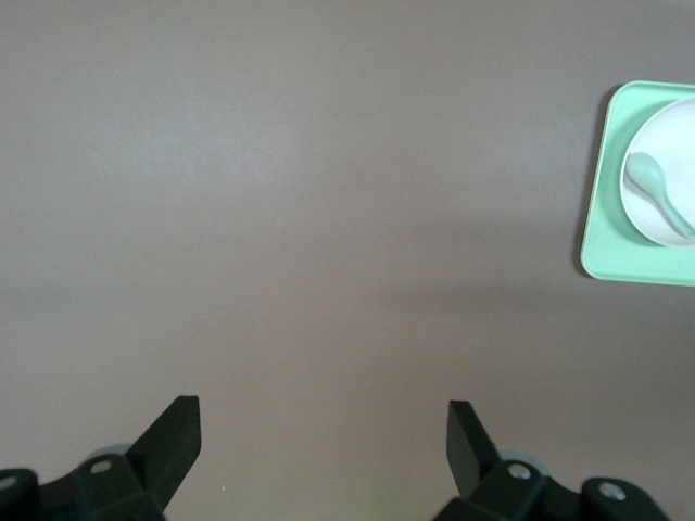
The camera's distance to the spot at pixel 445,61 comes out to 0.55 m.
The distance between the lens and the spot at pixel 675,155 is 0.56 m.
From the lens, the spot at pixel 115,278 is about 0.60 m away.
The camera is separated from the spot at pixel 263,320 by 0.61 m.
The spot at pixel 592,329 has a depth from the camera of 0.62 m.
